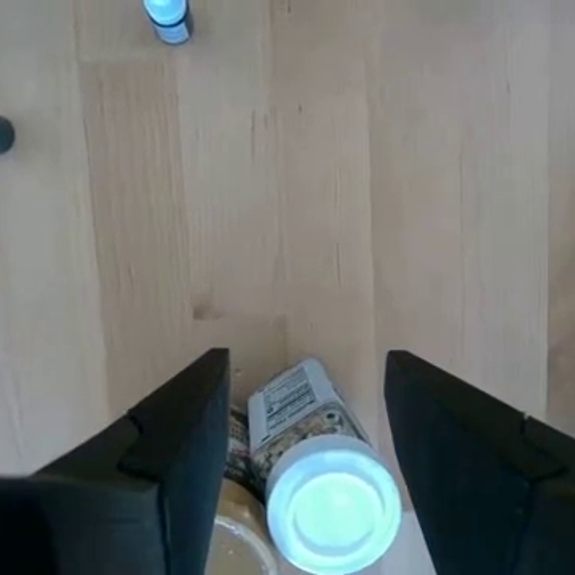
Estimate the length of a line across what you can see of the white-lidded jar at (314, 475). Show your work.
Real size ≈ 3.9 cm
Opposite edges: (267, 506), (367, 442)
Size in the image = √((367 - 267)² + (506 - 442)²) = 119 px
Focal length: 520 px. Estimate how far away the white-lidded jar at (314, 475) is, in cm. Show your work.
Distance = focal length · real size / size in the image = 520 · 3.9 / 119 = 17.0 cm
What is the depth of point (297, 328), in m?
0.27
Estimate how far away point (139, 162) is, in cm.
25.9
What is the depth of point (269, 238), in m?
0.27
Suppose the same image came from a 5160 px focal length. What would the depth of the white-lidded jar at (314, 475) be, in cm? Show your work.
Distance = focal length · real size / size in the image = 5160 · 3.9 / 119 = 169.1 cm
